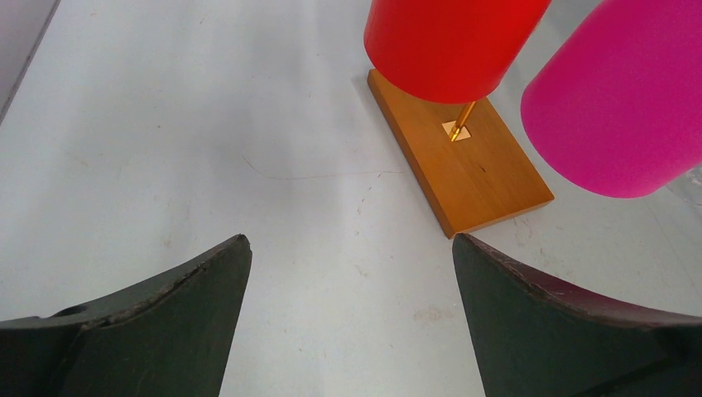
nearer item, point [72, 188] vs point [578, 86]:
point [578, 86]
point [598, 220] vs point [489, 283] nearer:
point [489, 283]
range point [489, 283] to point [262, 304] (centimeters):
22.7
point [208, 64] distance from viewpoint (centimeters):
40.7
